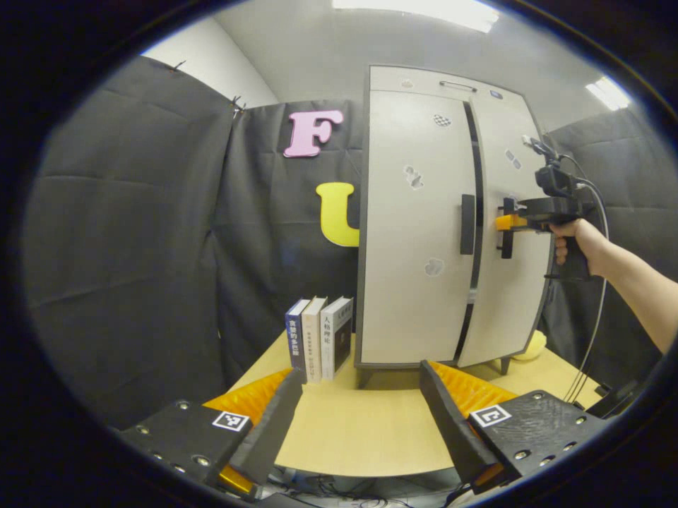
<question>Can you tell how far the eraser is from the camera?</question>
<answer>I'd need a view that shows the eraser, and this one doesn't.</answer>
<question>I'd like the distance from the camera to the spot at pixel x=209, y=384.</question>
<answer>Approx. 76.8 cm.</answer>
